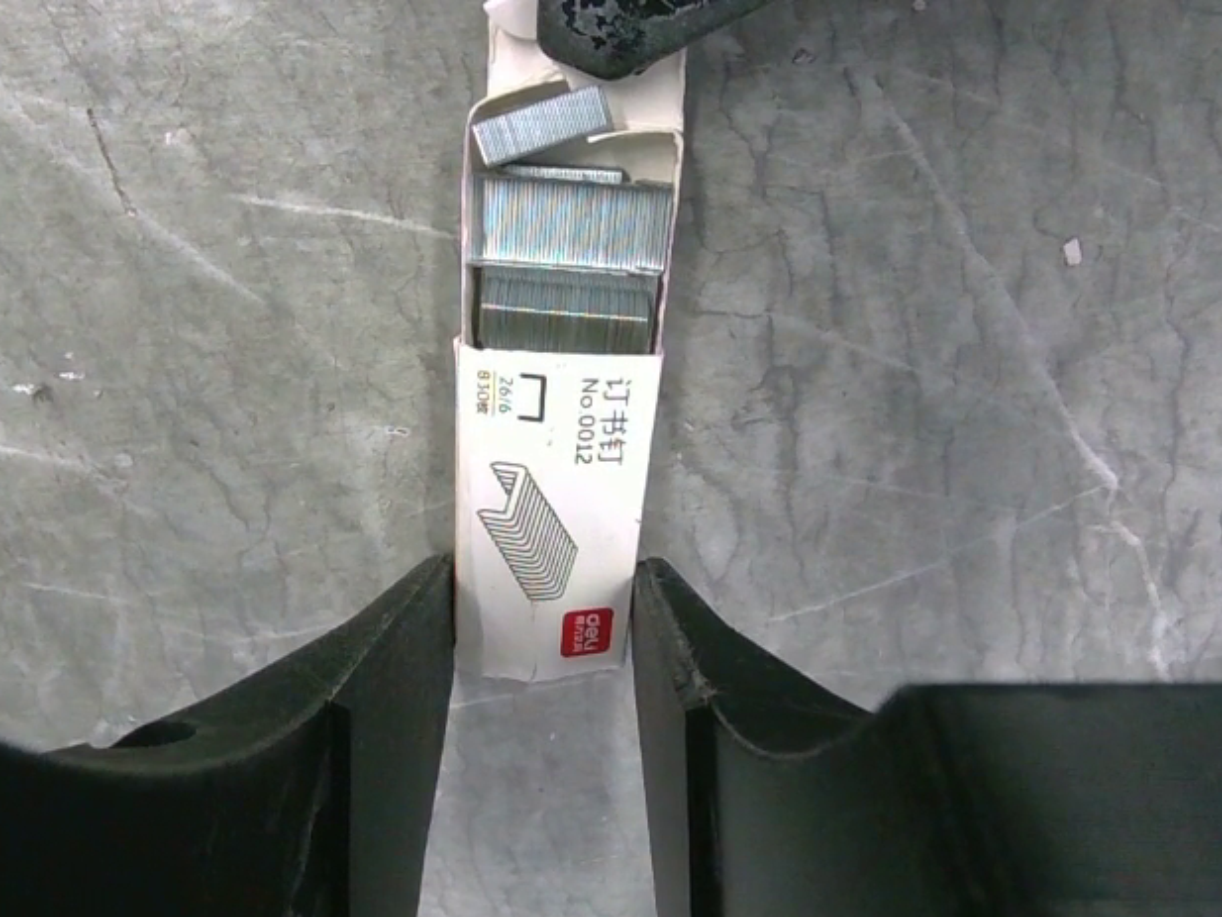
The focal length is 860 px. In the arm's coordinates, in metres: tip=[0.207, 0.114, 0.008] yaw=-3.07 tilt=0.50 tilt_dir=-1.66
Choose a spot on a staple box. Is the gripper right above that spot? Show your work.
Staple box: at (551, 498)
Going straight down, the gripper lands at: (542, 579)
Error right in the image ≈ 0.001 m
Error up in the image ≈ 0.020 m
Image right, in the arm's axes = (cos(yaw), sin(yaw)) = (cos(-3.07), sin(-3.07)) = (-0.997, -0.072)
Image up, in the arm's axes = (-sin(yaw), cos(yaw)) = (0.072, -0.997)
Move = error right * image right + error up * image up = 0.001 * (-0.997, -0.072) + 0.020 * (0.072, -0.997) = (0.000, -0.020) m
Target = tip + move = (0.207, 0.114) + (0.000, -0.020) = (0.207, 0.094) m
Length of the move = sqrt(0.000^2 + (-0.020)^2) = 0.02000 m
Lined up (within 0.02 m)? 0.02000 >= 0.02, so no
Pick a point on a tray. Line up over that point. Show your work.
Tray: at (674, 171)
Going straight down, the gripper lands at: (542, 579)
Error right in the image ≈ 0.019 m
Error up in the image ≈ 0.068 m
Image right, in the arm's axes = (cos(yaw), sin(yaw)) = (cos(-3.07), sin(-3.07)) = (-0.997, -0.072)
Image up, in the arm's axes = (-sin(yaw), cos(yaw)) = (0.072, -0.997)
Move = error right * image right + error up * image up = 0.019 * (-0.997, -0.072) + 0.068 * (0.072, -0.997) = (-0.014, -0.069) m
Target = tip + move = (0.207, 0.114) + (-0.014, -0.069) = (0.193, 0.045) m
Length of the move = sqrt((-0.014)^2 + (-0.069)^2) = 0.070 m
Lined up before the move (within 0.02 m)? 0.070 >= 0.02, so no
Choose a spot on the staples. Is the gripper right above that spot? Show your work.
Staples: at (573, 228)
Going straight down, the gripper lands at: (542, 579)
Error right in the image ≈ 0.004 m
Error up in the image ≈ 0.060 m
Image right, in the arm's axes = (cos(yaw), sin(yaw)) = (cos(-3.07), sin(-3.07)) = (-0.997, -0.072)
Image up, in the arm's axes = (-sin(yaw), cos(yaw)) = (0.072, -0.997)
Move = error right * image right + error up * image up = 0.004 * (-0.997, -0.072) + 0.060 * (0.072, -0.997) = (0.000, -0.060) m
Target = tip + move = (0.207, 0.114) + (0.000, -0.060) = (0.207, 0.054) m
Length of the move = sqrt(0.000^2 + (-0.060)^2) = 0.060 m
Lined up (within 0.02 m)? 0.060 >= 0.02, so no
